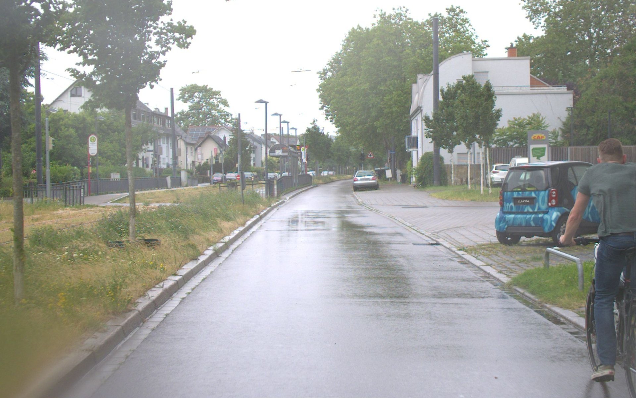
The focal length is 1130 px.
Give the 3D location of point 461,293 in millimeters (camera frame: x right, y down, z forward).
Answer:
(1788, 1196, 13901)

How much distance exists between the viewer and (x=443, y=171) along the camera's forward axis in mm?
75315

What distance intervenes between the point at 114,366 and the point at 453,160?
71710mm

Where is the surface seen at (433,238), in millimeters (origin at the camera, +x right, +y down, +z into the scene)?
(2490, 923, 23971)

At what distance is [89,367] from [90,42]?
9967 mm

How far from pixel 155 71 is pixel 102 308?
285 inches

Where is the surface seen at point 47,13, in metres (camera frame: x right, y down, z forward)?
(-2.59, -1.75, 10.97)

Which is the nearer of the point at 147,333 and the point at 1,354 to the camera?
the point at 1,354

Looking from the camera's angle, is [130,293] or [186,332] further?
[130,293]

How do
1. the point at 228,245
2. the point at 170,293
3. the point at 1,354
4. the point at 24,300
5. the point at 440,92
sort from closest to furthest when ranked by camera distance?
the point at 1,354
the point at 24,300
the point at 170,293
the point at 228,245
the point at 440,92

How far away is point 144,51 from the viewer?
1763cm

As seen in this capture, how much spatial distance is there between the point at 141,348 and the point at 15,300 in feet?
6.01

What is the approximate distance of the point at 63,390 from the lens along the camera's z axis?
7209mm

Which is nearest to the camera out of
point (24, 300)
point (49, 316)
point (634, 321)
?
point (634, 321)

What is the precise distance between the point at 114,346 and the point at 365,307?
12.1ft

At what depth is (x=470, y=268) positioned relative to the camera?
57.7ft

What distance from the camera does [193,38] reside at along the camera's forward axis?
17311 mm

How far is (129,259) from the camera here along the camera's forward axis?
14740 mm

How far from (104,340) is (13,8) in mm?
3078

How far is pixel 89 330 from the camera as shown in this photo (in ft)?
31.4

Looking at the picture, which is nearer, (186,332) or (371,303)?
(186,332)

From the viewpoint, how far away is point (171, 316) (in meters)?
11.4

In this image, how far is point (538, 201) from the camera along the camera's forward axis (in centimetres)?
2068
